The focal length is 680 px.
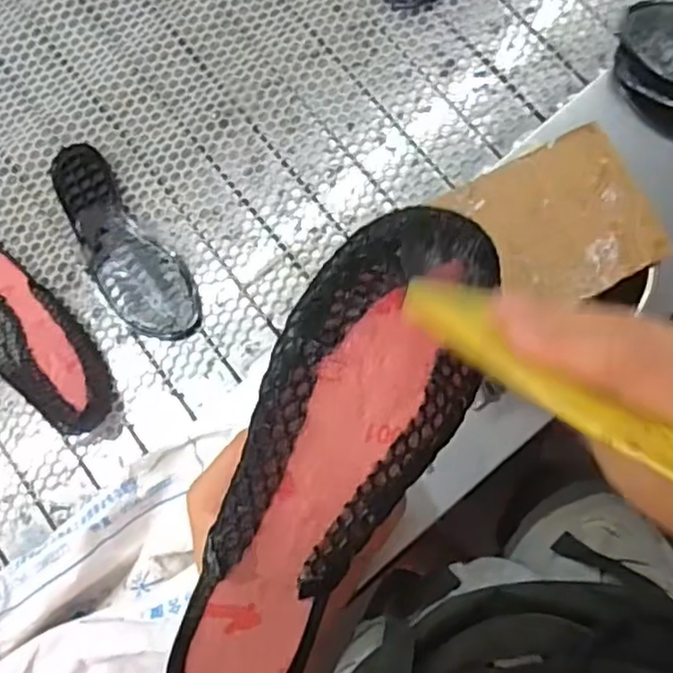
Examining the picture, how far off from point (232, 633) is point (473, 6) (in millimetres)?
751

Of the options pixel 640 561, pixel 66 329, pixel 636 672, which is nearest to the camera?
pixel 636 672

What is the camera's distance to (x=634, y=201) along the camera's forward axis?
2.025 feet

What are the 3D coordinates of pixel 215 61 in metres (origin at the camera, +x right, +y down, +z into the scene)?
(-0.144, -0.329, 0.829)

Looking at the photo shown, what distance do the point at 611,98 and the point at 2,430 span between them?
768mm

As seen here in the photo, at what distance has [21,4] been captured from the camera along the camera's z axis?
0.873 meters

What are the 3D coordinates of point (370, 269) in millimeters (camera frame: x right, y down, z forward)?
(14, -27, 278)

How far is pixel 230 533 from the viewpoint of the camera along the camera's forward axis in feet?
0.930

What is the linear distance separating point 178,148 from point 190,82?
84 millimetres

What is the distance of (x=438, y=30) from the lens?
0.803 metres

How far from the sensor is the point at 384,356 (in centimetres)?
28.3

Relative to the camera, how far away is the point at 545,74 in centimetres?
76.8

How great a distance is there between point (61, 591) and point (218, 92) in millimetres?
566

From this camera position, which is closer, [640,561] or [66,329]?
[640,561]

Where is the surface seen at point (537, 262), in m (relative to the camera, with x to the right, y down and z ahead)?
(0.187, -0.068, 0.622)

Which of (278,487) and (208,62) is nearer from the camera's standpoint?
(278,487)

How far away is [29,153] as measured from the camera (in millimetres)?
824

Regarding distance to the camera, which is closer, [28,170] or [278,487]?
[278,487]

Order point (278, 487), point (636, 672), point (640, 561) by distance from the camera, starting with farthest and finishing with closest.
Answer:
point (640, 561)
point (636, 672)
point (278, 487)

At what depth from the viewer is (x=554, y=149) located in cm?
63.8

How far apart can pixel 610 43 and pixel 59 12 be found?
0.663 meters

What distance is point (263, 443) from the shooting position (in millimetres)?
280

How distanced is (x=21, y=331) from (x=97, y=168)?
0.688 feet
